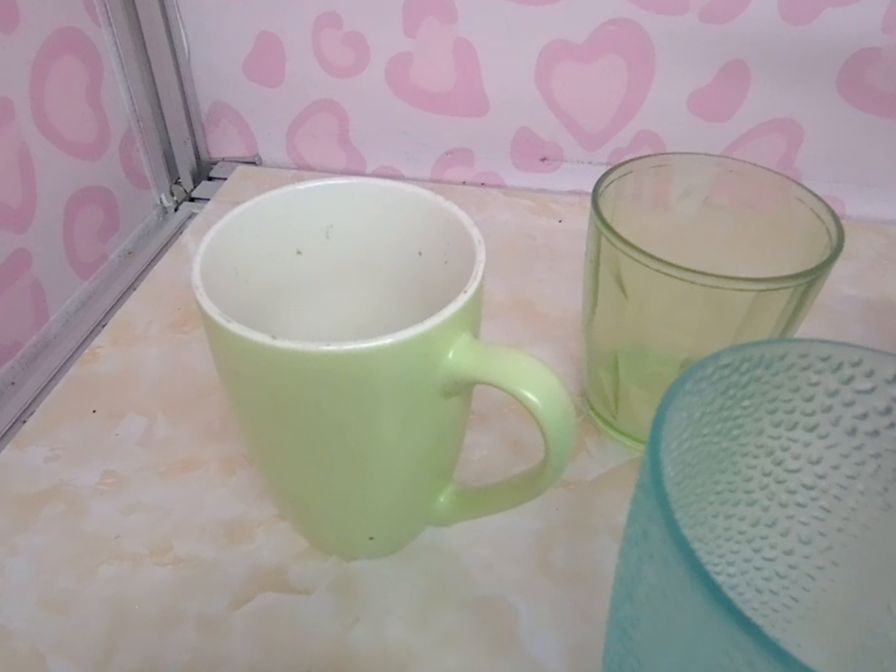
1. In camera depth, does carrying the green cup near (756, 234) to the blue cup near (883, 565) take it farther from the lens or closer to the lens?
closer
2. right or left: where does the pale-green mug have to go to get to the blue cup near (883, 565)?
right
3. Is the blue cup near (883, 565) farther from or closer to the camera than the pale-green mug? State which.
closer
